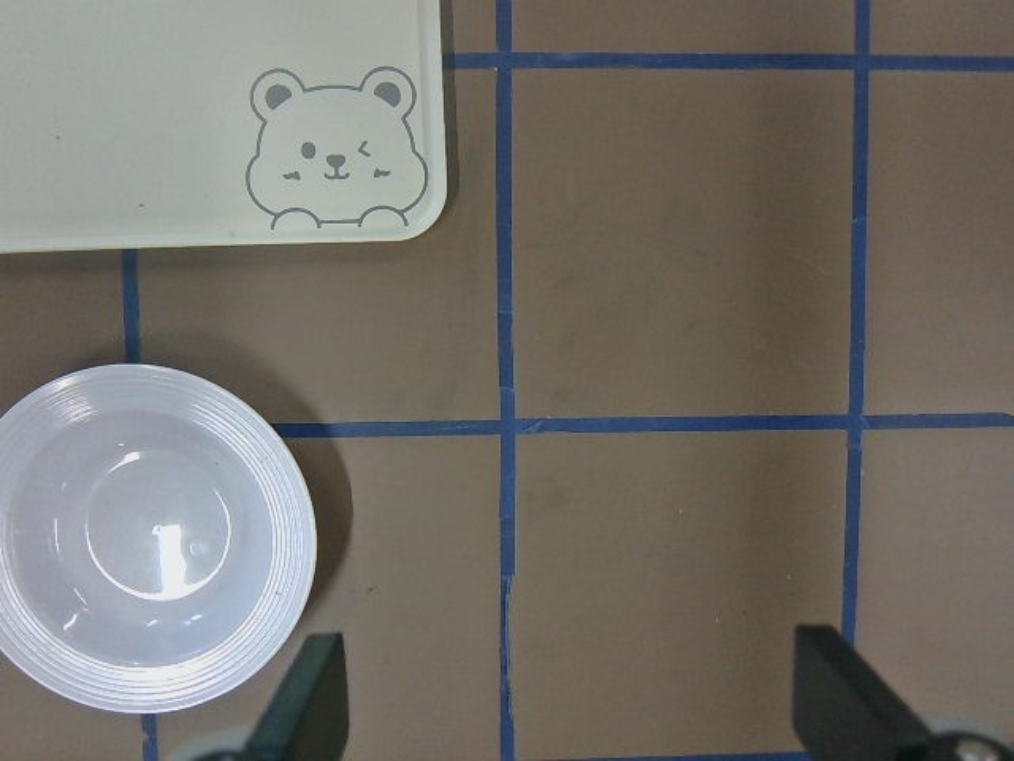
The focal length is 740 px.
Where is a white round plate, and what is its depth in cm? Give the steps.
Pixel: (151, 535)
Edges: (158, 368), (158, 712)
Size in pixels = 712 - 368 = 344 px
Real size ≈ 22.1 cm
Distance from the camera = focal length × real size / size in pixels = 740 × 22.1 / 344 = 47.5 cm
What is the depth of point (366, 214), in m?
0.481
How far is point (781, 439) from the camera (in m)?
0.505
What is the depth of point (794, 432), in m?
0.505
